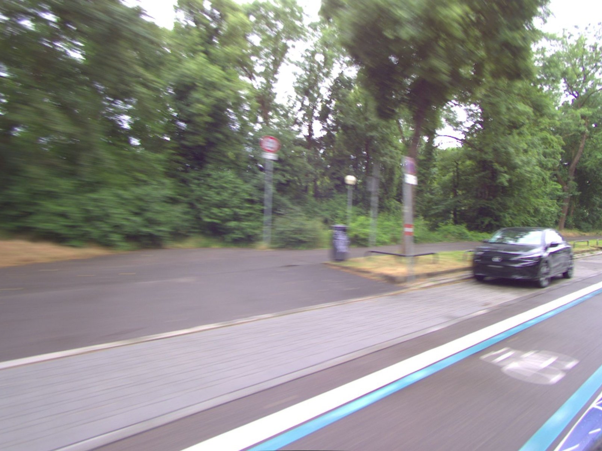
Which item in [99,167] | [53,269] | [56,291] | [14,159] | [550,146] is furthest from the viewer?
[550,146]

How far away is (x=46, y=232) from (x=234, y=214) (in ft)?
30.2

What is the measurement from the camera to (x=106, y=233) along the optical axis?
40.1ft

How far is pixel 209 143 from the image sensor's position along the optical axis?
64.4ft

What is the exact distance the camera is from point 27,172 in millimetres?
10342

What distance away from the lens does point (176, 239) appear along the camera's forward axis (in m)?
16.8

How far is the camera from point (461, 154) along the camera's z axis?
1163 inches

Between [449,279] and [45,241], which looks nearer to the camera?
[449,279]

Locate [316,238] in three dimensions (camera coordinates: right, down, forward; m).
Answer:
(0.62, 0.48, 14.92)

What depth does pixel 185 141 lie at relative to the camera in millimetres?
16700

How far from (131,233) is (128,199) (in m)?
1.27

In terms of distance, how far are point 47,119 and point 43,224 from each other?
288 cm

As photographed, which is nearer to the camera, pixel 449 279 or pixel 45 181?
pixel 449 279

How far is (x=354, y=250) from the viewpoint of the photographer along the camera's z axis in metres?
14.4

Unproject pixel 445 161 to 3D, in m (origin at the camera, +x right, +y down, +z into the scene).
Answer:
(11.97, -5.10, 30.69)

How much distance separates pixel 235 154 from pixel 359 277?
39.9 ft

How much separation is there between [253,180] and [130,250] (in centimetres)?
842

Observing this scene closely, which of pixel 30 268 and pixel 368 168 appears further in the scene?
pixel 368 168

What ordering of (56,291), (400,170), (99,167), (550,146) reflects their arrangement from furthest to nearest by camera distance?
(400,170) → (550,146) → (99,167) → (56,291)

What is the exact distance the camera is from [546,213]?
31.4 metres

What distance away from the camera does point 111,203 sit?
12666 millimetres

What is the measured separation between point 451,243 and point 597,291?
11851 millimetres

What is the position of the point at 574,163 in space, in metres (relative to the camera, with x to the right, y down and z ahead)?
(28.56, -6.26, 38.67)
